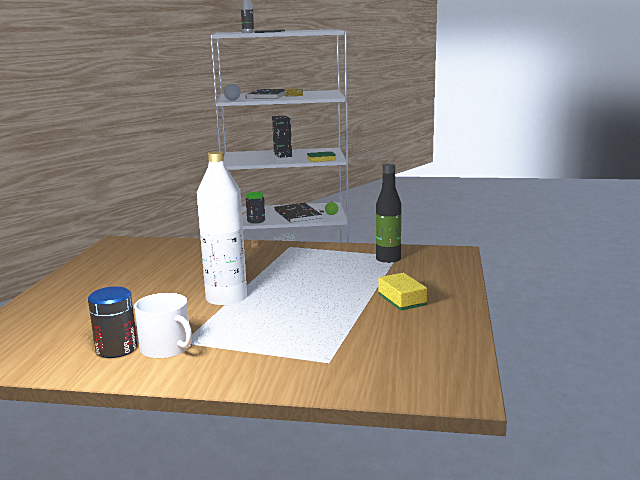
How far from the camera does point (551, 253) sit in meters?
4.02

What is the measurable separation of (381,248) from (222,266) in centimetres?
41.9

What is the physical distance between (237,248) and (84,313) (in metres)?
0.34

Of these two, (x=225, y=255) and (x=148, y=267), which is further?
(x=148, y=267)

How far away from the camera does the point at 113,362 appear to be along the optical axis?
1.20 metres

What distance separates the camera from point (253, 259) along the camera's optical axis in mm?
1682

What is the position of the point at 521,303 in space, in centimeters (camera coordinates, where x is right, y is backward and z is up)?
(98.7, -335.3, -31.1)

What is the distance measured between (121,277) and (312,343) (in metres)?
0.57

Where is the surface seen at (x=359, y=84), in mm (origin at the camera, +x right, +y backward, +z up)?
(314, -5436, 1235)

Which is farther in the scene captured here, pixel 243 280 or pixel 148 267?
pixel 148 267

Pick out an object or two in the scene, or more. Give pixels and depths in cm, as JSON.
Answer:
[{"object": "mug", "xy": [163, 326], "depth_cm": 119.0}, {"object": "sponge", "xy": [402, 291], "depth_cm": 136.6}]

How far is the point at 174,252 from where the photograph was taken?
5.731 feet

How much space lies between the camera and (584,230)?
441.3 cm

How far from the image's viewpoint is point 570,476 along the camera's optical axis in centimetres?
211.3

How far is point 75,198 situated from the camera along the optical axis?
147.55 inches

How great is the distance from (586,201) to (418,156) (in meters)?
1.70

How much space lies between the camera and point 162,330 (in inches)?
46.94
